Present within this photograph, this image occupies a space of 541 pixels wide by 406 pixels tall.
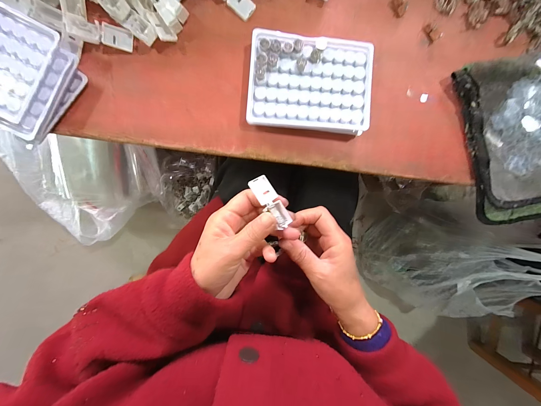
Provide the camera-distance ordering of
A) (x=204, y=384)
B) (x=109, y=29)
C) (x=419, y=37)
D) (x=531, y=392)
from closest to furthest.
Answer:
(x=204, y=384) → (x=109, y=29) → (x=419, y=37) → (x=531, y=392)

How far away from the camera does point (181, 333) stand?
21.3 centimetres

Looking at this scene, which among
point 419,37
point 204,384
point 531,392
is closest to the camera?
point 204,384

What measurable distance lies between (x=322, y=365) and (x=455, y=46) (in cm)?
39.1

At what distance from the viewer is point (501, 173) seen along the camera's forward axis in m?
0.27

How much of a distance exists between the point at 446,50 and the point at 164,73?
1.061ft

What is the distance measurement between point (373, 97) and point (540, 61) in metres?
0.19

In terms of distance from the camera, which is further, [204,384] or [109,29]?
[109,29]

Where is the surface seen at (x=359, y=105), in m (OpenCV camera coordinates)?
(0.096, -0.105, 0.245)

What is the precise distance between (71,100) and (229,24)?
18.8 centimetres

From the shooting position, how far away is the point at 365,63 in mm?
247

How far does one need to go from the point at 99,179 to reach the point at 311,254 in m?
0.61

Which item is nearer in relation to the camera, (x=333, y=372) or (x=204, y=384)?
(x=204, y=384)

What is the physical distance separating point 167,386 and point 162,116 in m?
0.25

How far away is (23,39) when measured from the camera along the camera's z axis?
215 mm

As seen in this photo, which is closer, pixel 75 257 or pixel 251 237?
pixel 251 237

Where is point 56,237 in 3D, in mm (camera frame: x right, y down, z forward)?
(-682, 109, 726)

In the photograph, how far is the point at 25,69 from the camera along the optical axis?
21.8 centimetres

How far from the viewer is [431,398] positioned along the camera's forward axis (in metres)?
0.25

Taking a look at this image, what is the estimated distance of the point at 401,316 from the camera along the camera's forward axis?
85.4 cm

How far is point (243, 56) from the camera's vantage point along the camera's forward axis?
0.25 metres

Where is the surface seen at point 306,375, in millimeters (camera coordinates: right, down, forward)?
(35, 171, 225)

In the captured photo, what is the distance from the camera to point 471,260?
58.6 centimetres
